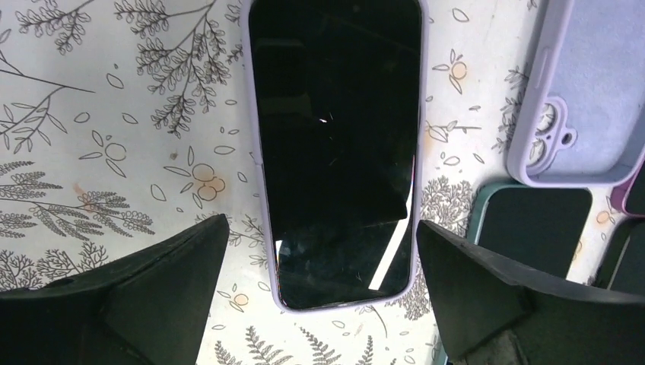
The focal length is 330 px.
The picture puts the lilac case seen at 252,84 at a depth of 0.128 meters.
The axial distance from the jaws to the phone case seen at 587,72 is 0.067 meters.
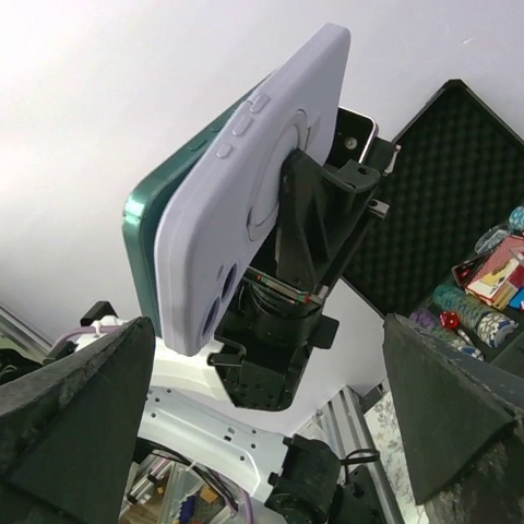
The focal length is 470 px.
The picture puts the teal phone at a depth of 0.130 meters.
